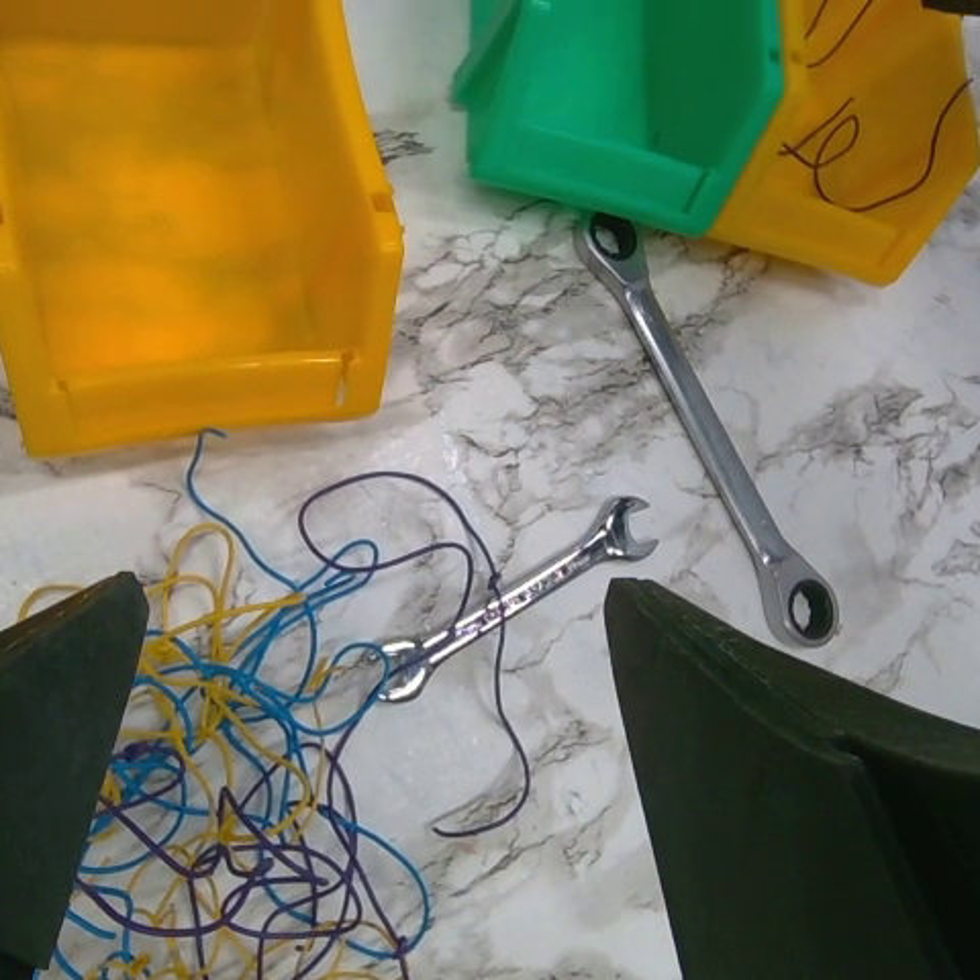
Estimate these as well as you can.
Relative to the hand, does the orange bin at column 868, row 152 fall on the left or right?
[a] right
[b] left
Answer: a
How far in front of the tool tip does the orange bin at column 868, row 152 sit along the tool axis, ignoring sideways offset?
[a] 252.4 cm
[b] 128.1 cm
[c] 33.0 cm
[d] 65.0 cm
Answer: c
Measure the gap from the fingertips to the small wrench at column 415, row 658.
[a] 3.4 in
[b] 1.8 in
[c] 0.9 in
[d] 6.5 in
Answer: d
